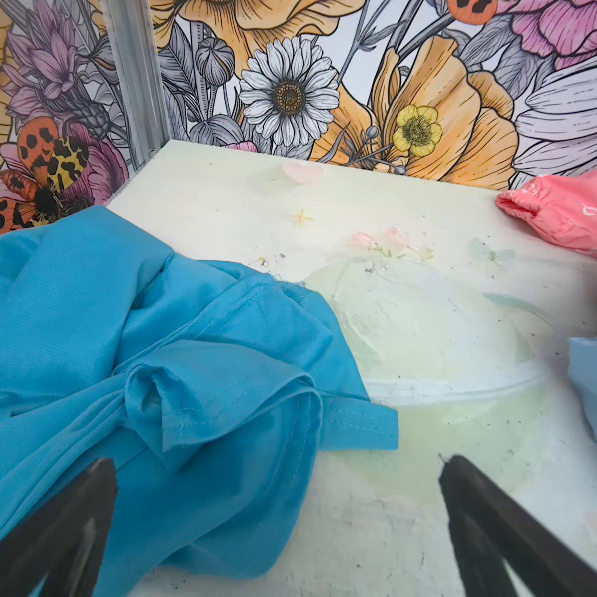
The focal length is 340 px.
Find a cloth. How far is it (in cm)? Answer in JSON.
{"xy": [198, 401], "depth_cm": 15.1}
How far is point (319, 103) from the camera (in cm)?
43.0
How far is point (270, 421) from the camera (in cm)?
16.6
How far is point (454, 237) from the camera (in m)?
0.349
